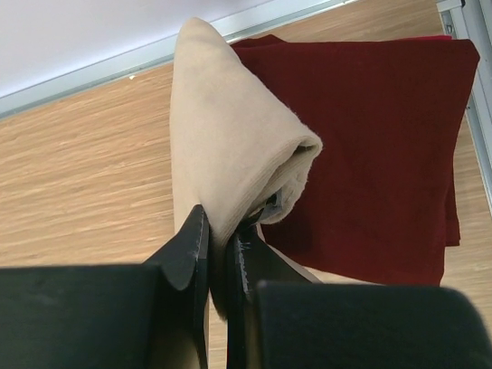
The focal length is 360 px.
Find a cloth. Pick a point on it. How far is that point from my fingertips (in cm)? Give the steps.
Where the fingertips would meet: at (219, 214), depth ≈ 14.9 cm
Cloth: at (373, 219), depth ≈ 31.0 cm
Ahead = object depth − fingertip depth = 31.0 − 14.9 = 16.1 cm
Right of the fingertips ≈ 13.2 cm
Down from the fingertips ≈ 2.4 cm
Straight-line distance = √(ahead² + right² + down²) = √(16.1² + 13.2² + 2.4²) = 21.0 cm
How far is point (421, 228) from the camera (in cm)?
29.9
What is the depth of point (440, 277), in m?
0.29
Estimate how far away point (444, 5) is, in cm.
35.0
